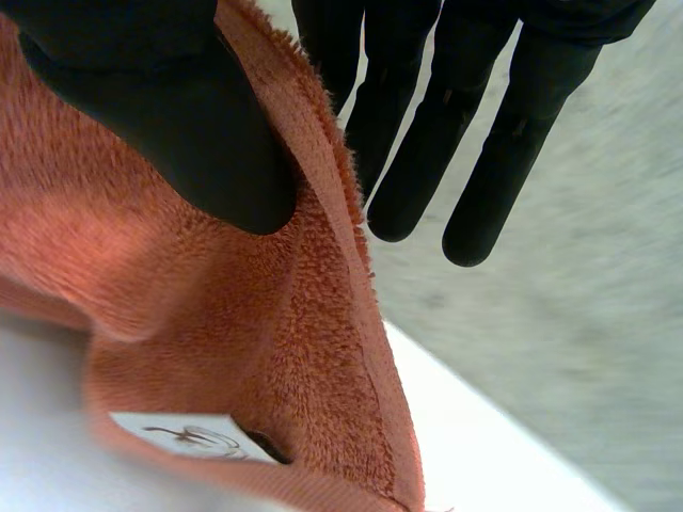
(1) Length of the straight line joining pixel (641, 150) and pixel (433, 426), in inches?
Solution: 16 in
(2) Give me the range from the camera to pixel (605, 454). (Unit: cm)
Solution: 55 cm
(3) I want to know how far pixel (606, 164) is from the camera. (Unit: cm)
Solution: 52 cm
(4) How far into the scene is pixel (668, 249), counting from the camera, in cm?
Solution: 50 cm
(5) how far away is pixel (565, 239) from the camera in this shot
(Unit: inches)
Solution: 22 in
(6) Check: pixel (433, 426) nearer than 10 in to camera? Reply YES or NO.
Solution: NO
